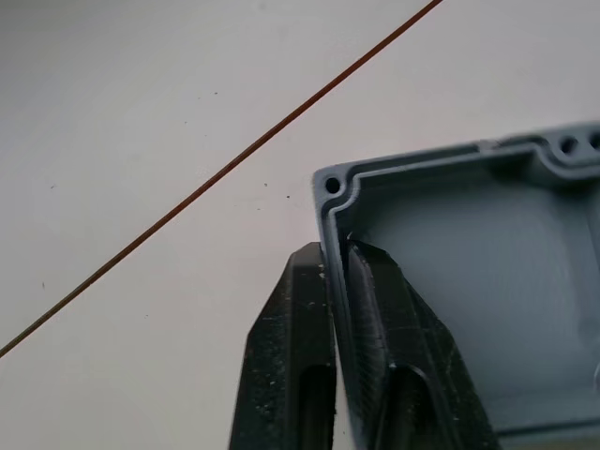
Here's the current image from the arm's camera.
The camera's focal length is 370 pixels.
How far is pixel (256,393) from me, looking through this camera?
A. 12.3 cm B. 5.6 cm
B
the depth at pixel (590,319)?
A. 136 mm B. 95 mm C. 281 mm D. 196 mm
B
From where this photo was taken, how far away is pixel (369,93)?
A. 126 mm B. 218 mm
A
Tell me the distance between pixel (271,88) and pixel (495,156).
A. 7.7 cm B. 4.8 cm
A
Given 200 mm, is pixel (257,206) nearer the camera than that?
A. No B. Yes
B
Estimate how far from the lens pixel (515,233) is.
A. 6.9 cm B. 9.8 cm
B
